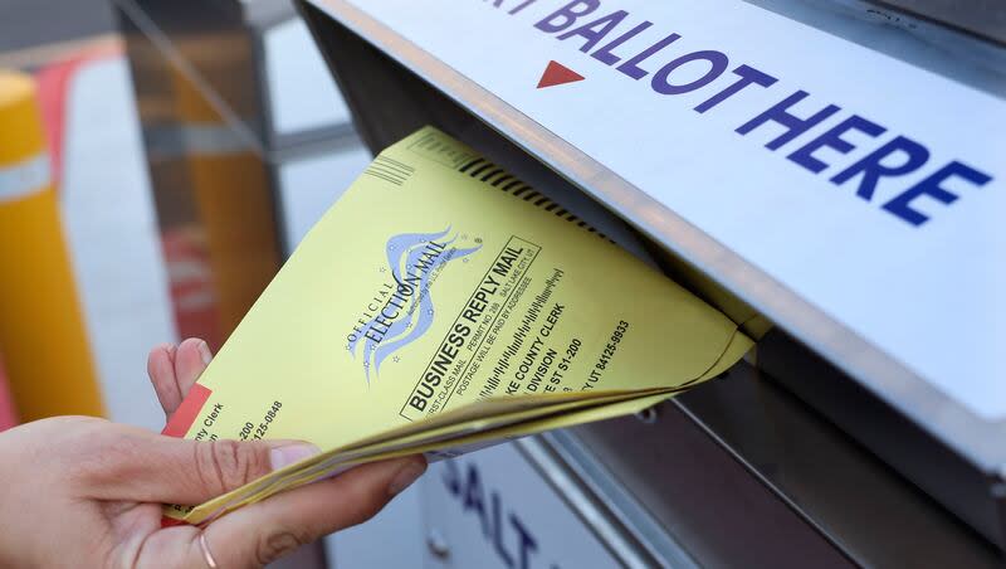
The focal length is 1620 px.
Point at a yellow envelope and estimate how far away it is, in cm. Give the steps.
Pixel: (447, 324)
Endpoints: (200, 379), (728, 319)
Span in the image = √((728 − 200)² + (379 − 319)²) = 531 px
Actual span ≈ 17.5 cm
Depth = focal length × actual span ÷ span in the image = 1620 × 17.5 ÷ 531 = 53.4 cm
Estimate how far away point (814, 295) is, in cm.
41.9
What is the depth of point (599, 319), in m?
0.526
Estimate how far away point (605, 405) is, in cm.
47.9
